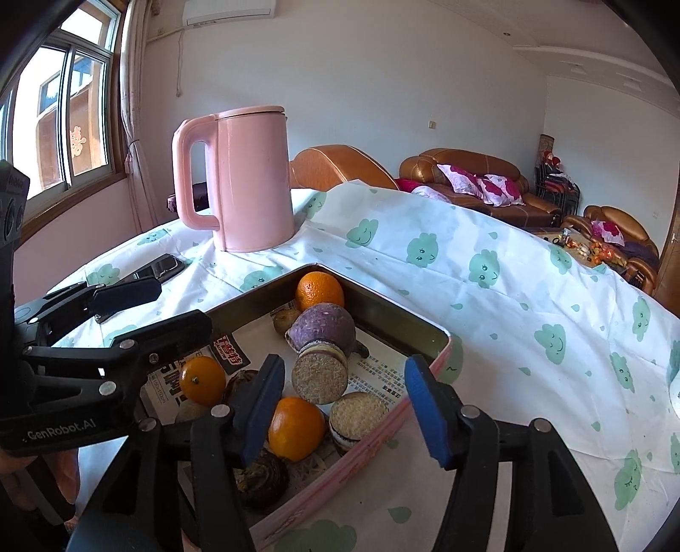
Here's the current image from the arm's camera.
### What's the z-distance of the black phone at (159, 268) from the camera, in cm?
approx. 31.2 cm

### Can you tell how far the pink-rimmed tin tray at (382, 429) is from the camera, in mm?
approx. 114 mm

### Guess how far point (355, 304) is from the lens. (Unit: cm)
approx. 23.1 cm

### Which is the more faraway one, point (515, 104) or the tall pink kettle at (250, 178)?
point (515, 104)

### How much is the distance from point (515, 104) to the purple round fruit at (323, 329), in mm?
approx. 4262 mm

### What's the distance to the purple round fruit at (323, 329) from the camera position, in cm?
approx. 17.3 cm

